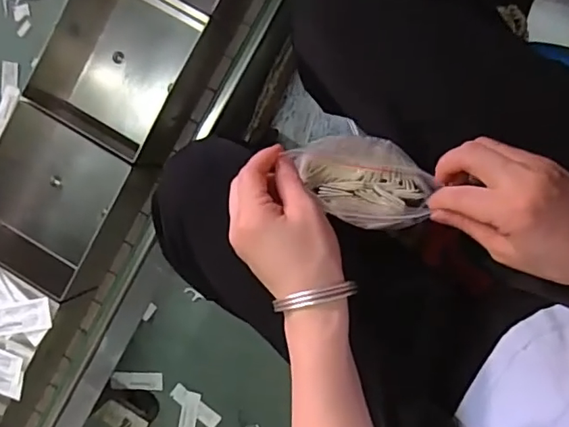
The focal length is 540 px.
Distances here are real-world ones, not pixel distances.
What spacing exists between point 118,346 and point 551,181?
63.4cm

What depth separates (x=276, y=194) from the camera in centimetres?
39.9

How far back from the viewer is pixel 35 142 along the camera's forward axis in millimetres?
562

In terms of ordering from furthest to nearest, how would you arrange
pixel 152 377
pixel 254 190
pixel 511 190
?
pixel 152 377 → pixel 254 190 → pixel 511 190

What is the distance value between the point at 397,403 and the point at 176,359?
0.54m

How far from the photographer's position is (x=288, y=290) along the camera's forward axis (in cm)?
37.0

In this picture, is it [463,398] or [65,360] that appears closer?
[463,398]

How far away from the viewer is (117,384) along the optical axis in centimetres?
94.2

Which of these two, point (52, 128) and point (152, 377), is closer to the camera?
point (52, 128)

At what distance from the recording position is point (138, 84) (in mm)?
592

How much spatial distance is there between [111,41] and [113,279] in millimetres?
262

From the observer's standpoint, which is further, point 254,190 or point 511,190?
point 254,190

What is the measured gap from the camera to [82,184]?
1.998 feet

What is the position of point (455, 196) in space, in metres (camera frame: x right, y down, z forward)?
(0.118, -0.011, 0.374)

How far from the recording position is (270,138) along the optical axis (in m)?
0.77

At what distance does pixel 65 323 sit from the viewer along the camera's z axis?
0.61 meters

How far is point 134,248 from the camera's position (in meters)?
0.61

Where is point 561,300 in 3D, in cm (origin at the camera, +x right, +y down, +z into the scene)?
(19.2, 6.0, 37.6)

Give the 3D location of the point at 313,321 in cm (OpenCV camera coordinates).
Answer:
(1.9, 7.1, 35.8)

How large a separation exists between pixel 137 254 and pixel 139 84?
0.19 metres

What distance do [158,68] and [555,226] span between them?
0.43 meters

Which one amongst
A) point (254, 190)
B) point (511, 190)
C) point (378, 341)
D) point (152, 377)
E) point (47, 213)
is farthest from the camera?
point (152, 377)

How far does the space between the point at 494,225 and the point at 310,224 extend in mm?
119
